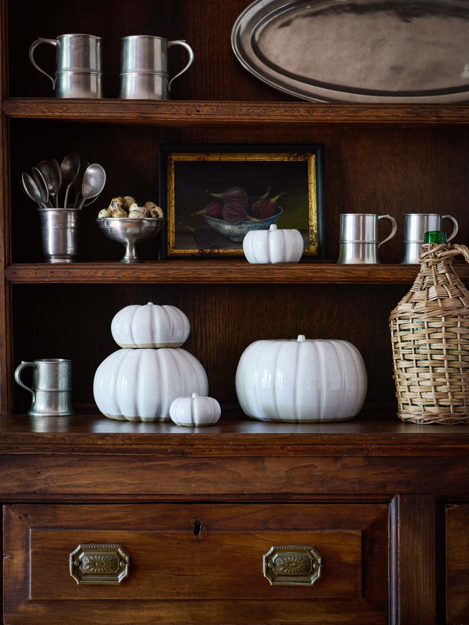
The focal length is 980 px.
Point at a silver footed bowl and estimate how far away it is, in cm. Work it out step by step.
Location: (130, 232)
Edges: (102, 231), (157, 233)
Size in the image = √((157 − 102)² + (233 − 231)²) = 55 px
True size ≈ 10.9 cm
Distance = focal length × true size / size in the image = 980 × 10.9 / 55 = 194.2 cm
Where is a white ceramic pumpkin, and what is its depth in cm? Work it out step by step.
Location: (301, 380)
Edges: (236, 380), (366, 381)
Size in the image = √((366 − 236)² + (381 − 380)²) = 130 px
True size ≈ 24.3 cm
Distance = focal length × true size / size in the image = 980 × 24.3 / 130 = 183.2 cm
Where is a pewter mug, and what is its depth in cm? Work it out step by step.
Location: (147, 67)
Edges: (128, 99), (164, 39)
Size in the image = √((164 − 128)² + (99 − 39)²) = 70 px
True size ≈ 13.8 cm
Distance = focal length × true size / size in the image = 980 × 13.8 / 70 = 193.2 cm
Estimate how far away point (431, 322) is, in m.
1.772
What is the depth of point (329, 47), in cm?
202.1
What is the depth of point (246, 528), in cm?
169.6
